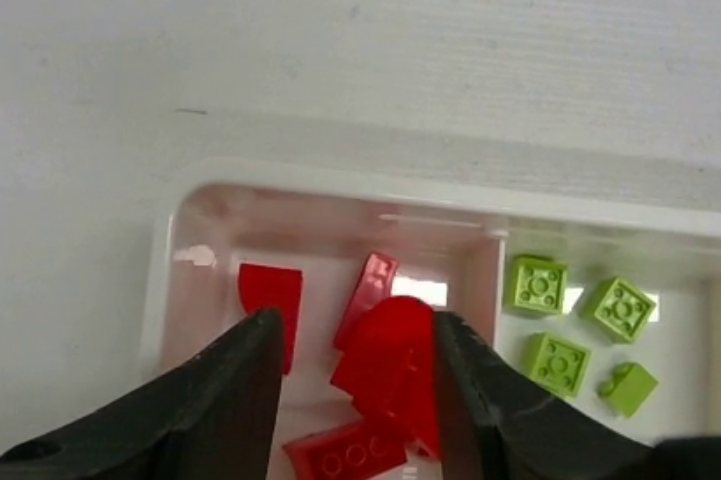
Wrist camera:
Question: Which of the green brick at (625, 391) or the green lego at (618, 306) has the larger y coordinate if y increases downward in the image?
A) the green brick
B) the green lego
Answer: A)

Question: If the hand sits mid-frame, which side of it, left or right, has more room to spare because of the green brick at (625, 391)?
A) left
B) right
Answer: A)

